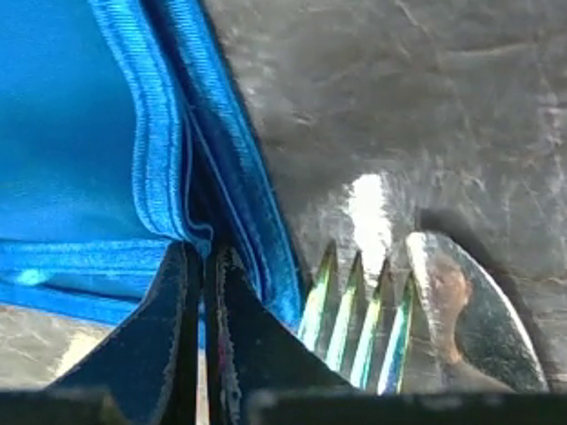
Q: The point at <142, 335> — depth? Use a full sentence.
A: Seen from the camera, the point at <142, 335> lies at a depth of 97 millimetres.
Q: Find the distance between the point at <180, 177> and the camera. Use a full sentence.
A: The point at <180, 177> appears at a camera distance of 131 millimetres.
Q: Is the point at <438, 120> at less than 250 millimetres from the camera? Write 1 for yes and 0 for no.
A: 1
Q: For this image, determine the depth of the point at <309, 160>. Use a full sentence.
A: Seen from the camera, the point at <309, 160> lies at a depth of 124 millimetres.
Q: how far apart the point at <537, 333> and the point at <180, 177>
Use a full sentence.
A: The straight-line distance between the point at <537, 333> and the point at <180, 177> is 74 millimetres.
Q: How far away from the viewer does the point at <566, 51> sit? Use a full sentence.
A: The distance from the camera to the point at <566, 51> comes out to 93 millimetres.
